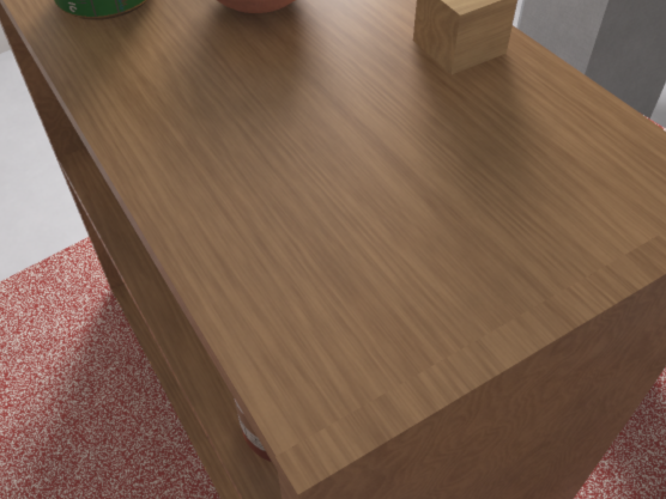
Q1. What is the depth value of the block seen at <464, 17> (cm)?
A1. Around 36.2 cm.

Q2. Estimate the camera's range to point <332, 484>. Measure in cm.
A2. Around 25.8 cm.

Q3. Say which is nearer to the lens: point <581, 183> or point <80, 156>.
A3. Point <581, 183>.

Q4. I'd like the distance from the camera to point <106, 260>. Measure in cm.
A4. Around 78.2 cm.

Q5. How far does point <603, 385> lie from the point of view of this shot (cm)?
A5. Around 38.2 cm.

